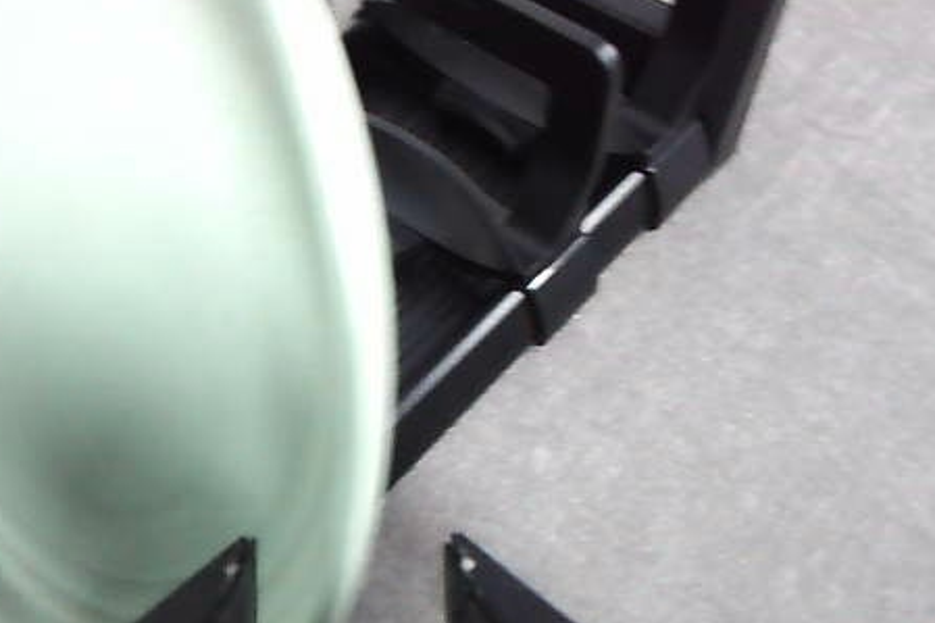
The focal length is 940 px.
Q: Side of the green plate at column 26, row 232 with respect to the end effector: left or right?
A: left
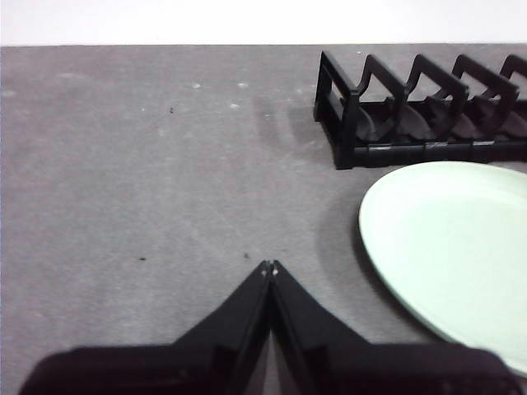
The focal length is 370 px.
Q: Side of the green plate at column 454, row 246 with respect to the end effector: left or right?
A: right
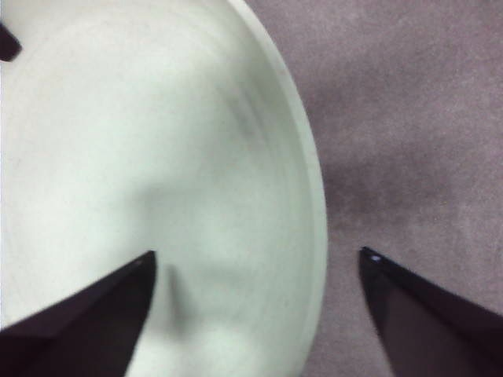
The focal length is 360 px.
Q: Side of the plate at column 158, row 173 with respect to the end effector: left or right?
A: left
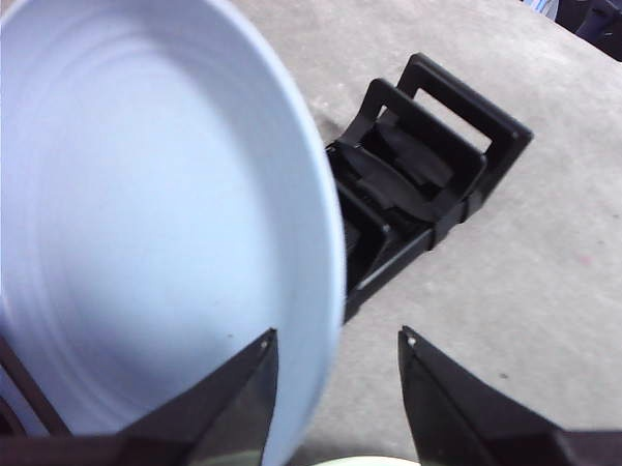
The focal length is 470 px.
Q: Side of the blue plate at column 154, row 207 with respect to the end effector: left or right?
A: left
